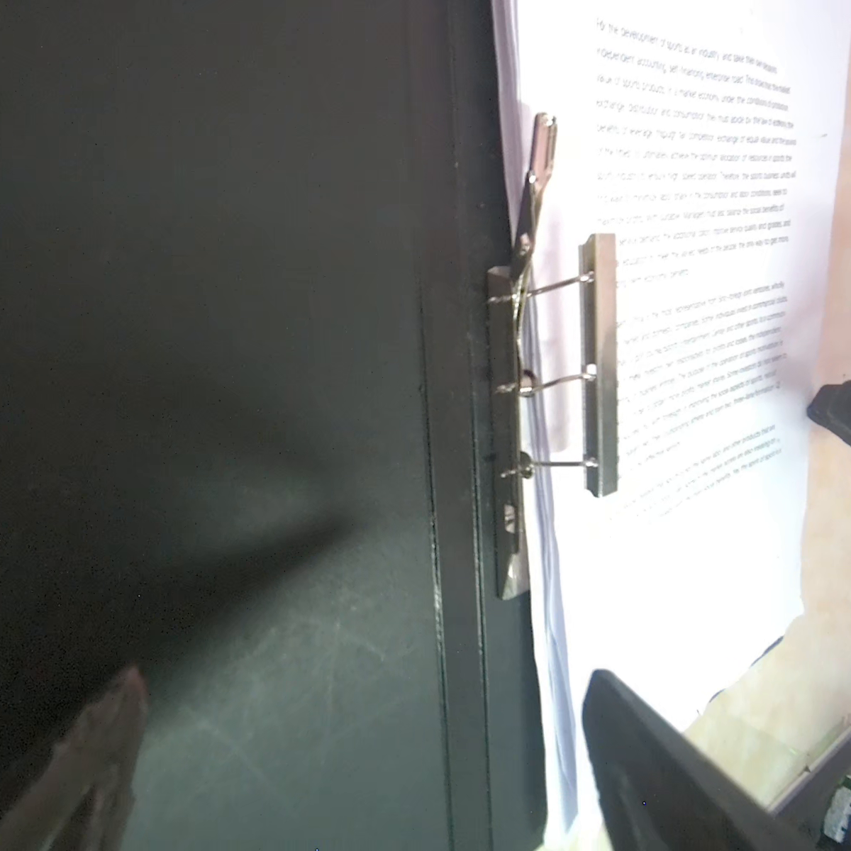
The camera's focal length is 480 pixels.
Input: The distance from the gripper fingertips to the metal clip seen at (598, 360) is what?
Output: About 0.101 metres
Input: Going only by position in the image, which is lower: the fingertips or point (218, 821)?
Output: Point (218, 821)
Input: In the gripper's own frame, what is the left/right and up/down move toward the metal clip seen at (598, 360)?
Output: 0.067 metres to the right, 0.044 metres up
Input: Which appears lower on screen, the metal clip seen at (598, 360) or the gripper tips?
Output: The gripper tips
